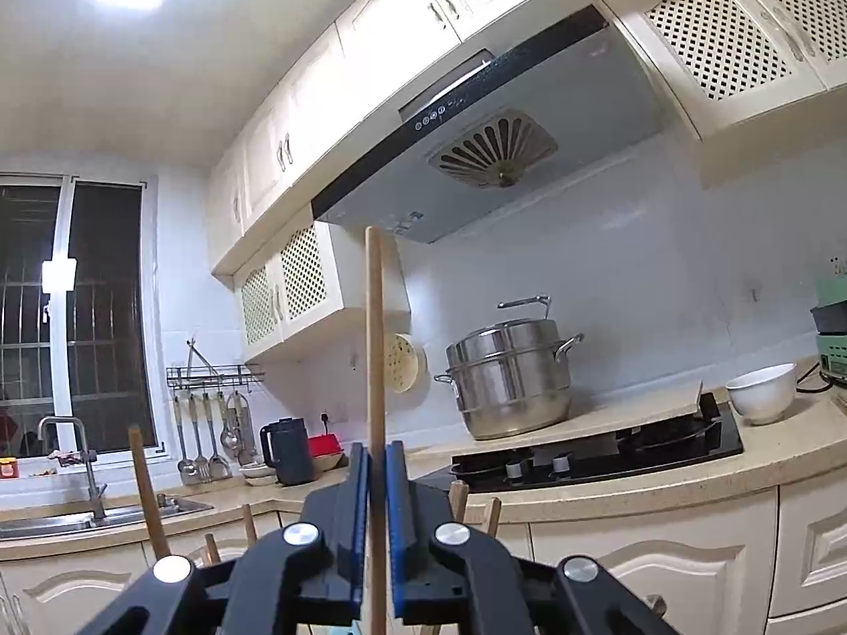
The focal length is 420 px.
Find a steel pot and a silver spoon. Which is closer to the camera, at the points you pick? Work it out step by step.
Steel pot: pixel (509, 375), depth: about 86.5 cm
Silver spoon: pixel (185, 466), depth: about 153.4 cm
Compare the depths: 86.5 < 153.4
Closer: steel pot
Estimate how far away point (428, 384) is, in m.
1.48
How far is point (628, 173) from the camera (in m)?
0.92
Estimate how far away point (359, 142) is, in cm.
114.9
